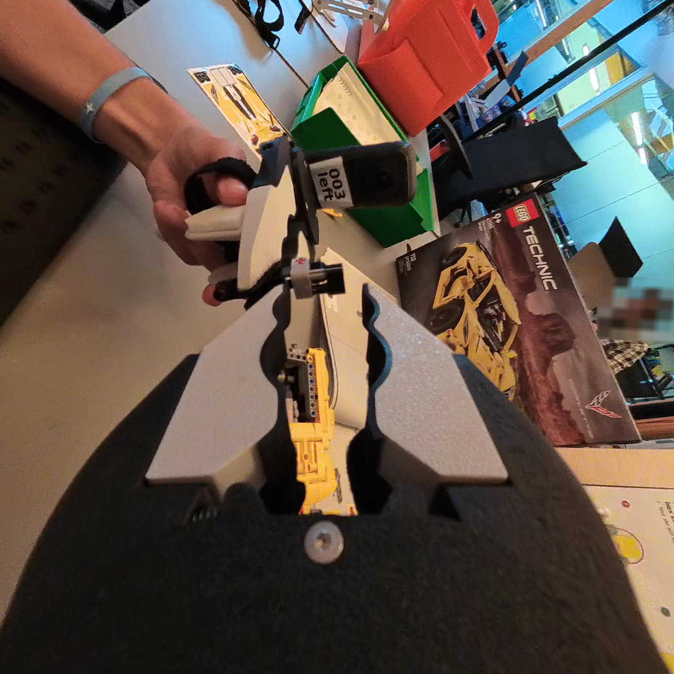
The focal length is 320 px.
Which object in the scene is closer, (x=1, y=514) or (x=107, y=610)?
(x=107, y=610)

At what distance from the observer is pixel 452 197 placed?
1.197m

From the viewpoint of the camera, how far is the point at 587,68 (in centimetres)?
479.9

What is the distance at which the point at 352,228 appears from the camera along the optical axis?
581 millimetres

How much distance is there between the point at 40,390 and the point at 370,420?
246 mm

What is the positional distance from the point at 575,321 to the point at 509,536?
0.485 m

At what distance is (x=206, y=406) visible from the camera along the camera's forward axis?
78mm

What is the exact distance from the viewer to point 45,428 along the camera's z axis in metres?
0.207

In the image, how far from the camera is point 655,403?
47.92 inches

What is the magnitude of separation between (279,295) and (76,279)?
0.713ft

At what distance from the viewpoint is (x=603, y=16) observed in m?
4.286

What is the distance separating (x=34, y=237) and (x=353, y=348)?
0.350m

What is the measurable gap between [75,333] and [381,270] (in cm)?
49.3

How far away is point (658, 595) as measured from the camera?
1.053 ft

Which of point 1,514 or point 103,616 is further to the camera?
point 1,514

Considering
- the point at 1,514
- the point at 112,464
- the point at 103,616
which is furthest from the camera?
the point at 1,514

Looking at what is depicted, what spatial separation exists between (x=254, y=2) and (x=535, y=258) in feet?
2.267

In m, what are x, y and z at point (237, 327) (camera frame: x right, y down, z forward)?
(-0.033, -0.004, 0.104)

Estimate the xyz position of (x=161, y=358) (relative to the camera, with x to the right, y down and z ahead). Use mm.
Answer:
(-152, 17, 272)

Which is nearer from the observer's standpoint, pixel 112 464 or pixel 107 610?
pixel 107 610

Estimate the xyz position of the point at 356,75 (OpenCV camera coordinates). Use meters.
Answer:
(0.034, -0.480, 0.561)

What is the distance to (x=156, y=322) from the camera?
27.7 cm

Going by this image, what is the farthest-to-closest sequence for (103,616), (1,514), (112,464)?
(1,514) > (112,464) > (103,616)
